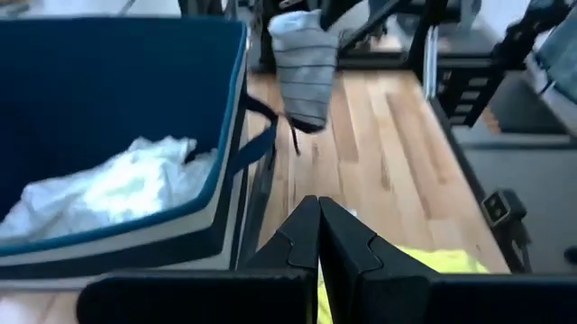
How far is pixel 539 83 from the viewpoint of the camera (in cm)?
228.1

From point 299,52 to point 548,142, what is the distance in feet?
7.642

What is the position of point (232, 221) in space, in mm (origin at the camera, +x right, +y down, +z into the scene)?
(-63, 61, 313)

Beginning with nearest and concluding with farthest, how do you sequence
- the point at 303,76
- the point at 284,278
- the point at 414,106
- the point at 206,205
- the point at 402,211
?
the point at 284,278 < the point at 206,205 < the point at 303,76 < the point at 402,211 < the point at 414,106

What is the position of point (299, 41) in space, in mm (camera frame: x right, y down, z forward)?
(11, -148, 349)

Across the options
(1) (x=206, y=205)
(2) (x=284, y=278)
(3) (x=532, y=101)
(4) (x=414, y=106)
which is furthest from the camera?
(3) (x=532, y=101)

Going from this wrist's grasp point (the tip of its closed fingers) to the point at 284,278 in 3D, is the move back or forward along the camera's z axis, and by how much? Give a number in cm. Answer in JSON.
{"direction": "back", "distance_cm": 7.4}

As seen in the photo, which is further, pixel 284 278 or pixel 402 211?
pixel 402 211

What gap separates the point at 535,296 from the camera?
0.035 m

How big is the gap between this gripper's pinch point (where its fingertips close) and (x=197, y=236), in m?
0.154

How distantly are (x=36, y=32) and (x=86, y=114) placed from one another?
11.9 centimetres

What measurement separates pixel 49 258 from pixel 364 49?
0.790 meters

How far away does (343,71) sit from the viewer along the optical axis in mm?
755

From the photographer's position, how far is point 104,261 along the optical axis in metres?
0.244

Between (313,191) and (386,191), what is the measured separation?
0.417ft

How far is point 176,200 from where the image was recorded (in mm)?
381

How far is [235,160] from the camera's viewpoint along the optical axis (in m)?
0.273

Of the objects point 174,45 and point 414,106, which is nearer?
point 174,45

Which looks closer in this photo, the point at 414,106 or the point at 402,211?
the point at 402,211

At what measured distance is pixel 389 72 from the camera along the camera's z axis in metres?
0.753

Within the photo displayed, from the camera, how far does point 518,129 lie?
6.590ft

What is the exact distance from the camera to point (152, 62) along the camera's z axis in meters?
0.395

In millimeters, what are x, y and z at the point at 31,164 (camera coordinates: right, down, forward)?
(-406, -1, 452)

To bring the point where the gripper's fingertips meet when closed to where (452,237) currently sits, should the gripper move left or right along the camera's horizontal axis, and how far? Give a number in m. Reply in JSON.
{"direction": "right", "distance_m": 0.240}

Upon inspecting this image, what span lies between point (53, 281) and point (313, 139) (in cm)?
44.6

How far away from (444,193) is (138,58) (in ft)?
1.715

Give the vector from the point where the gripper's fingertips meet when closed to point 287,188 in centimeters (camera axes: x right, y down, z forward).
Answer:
(-1.6, 2.3, 40.3)
